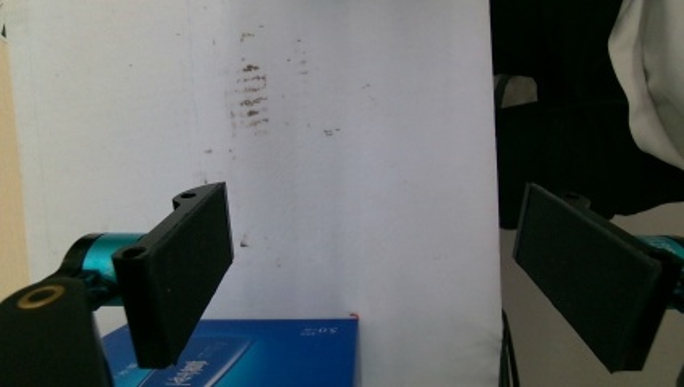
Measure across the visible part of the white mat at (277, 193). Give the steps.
Physical size ≈ 49.7 cm
Edges: (25, 193), (496, 193)
Apparent size = 496 - 25 = 471 px
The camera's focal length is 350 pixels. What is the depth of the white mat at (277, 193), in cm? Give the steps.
Distance from the camera = focal length × physical size / apparent size = 350 × 49.7 / 471 = 36.9 cm
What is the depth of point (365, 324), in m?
0.35
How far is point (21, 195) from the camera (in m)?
0.38
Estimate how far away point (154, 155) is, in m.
0.36
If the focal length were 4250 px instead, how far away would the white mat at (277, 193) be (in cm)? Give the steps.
Distance from the camera = focal length × physical size / apparent size = 4250 × 49.7 / 471 = 448.5 cm
